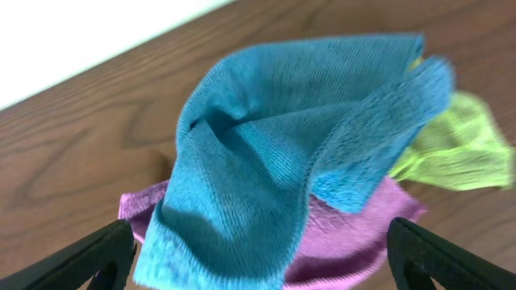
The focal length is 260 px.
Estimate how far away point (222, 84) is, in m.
0.192
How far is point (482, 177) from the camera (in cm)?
19.5
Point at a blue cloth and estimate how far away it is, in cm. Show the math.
Location: (307, 112)
Edges: (196, 90), (339, 209)
Apparent size = √((339 - 196)² + (209 - 90)²) = 186 px
Physical size ≈ 12.4 cm
Distance from the camera = focal length × physical size / apparent size = 260 × 12.4 / 186 = 17.3 cm
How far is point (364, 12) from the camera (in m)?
0.248
